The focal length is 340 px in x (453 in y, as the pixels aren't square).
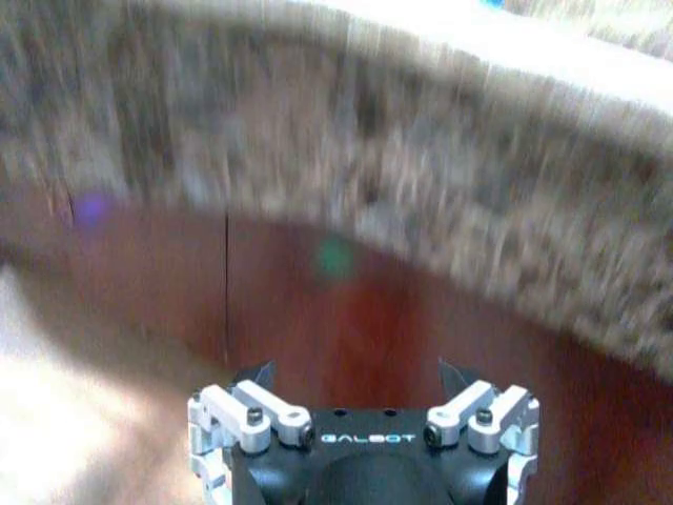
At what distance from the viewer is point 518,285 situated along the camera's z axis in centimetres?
40.2
